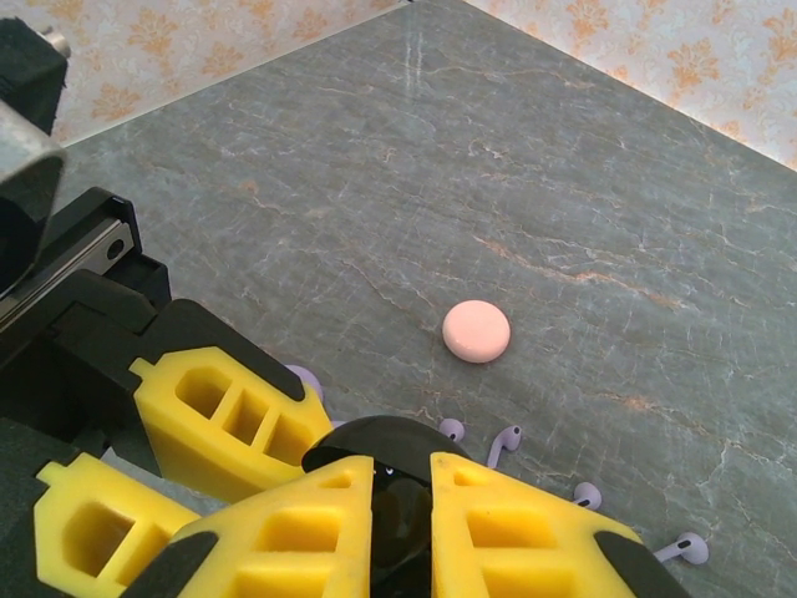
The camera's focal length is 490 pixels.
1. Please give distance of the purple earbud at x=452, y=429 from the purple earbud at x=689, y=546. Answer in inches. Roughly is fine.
6in.
